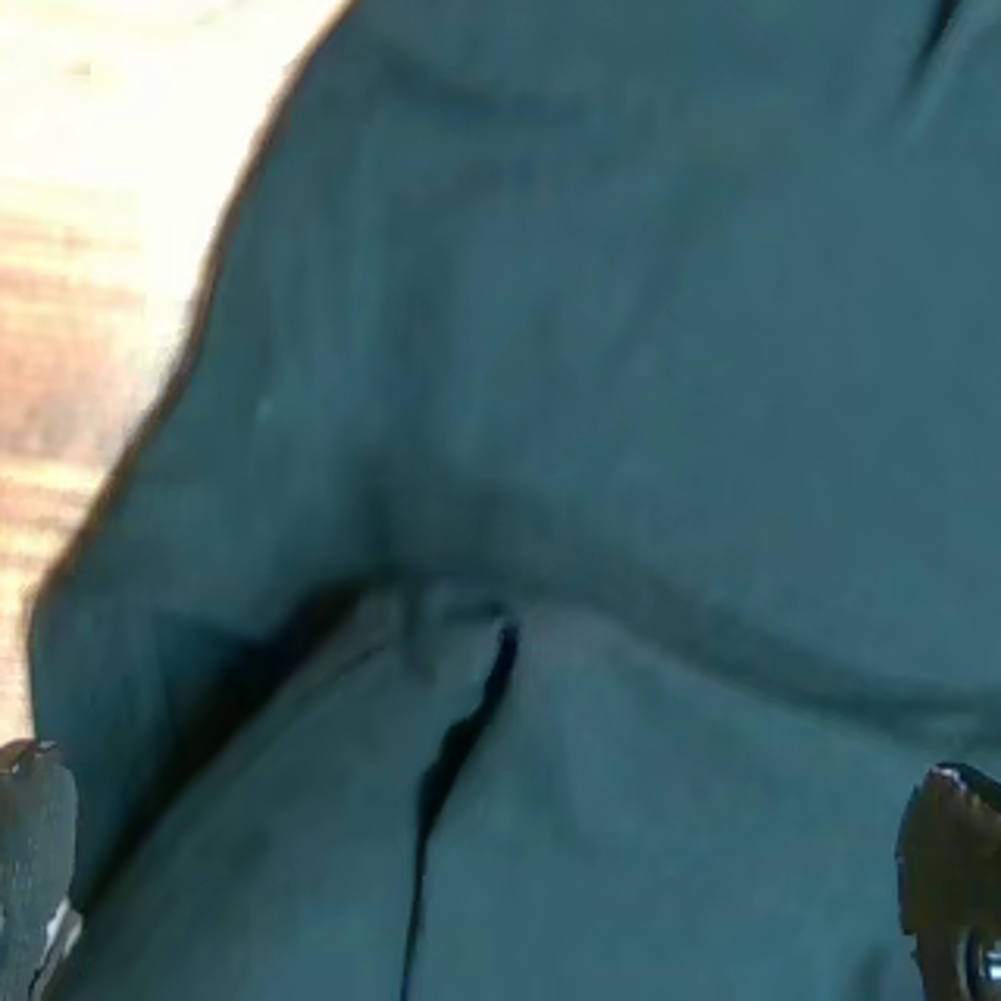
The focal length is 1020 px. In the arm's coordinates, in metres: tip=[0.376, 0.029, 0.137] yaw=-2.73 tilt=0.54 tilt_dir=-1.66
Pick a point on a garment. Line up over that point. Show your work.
Garment: at (918, 401)
Where the gripper would land: (314, 592)
Gap right in the image ≈ 0.165 m
Gap up in the image ≈ 0.047 m
Image right, in the arm's axes = (cos(yaw), sin(yaw)) = (cos(-2.73), sin(-2.73)) = (-0.916, -0.400)
Image up, in the arm's axes = (-sin(yaw), cos(yaw)) = (0.400, -0.916)
Move = gap right × image right + gap up × image up = 0.165 × (-0.916, -0.400) + 0.047 × (0.400, -0.916) = (-0.132, -0.109) m
Goal = tip + move = (0.376, 0.029) + (-0.132, -0.109) = (0.244, -0.080) m
Length of the move = √((-0.132)² + (-0.109)²) = 0.171 m
Already lined up (within 0.02 m)? 0.171 ≥ 0.02, so no
